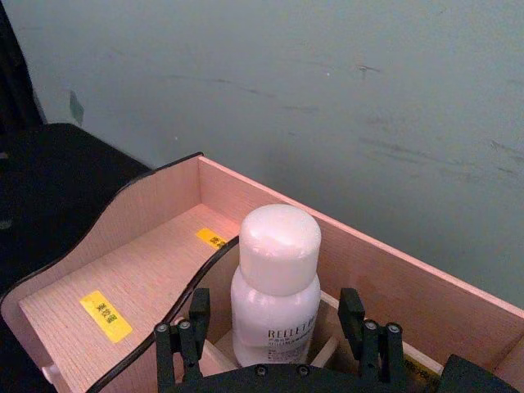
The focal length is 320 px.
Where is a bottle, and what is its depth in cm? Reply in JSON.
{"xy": [275, 286], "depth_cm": 13.6}
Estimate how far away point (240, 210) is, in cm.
29.6
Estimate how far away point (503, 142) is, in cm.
22.4
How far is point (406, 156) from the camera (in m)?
0.272
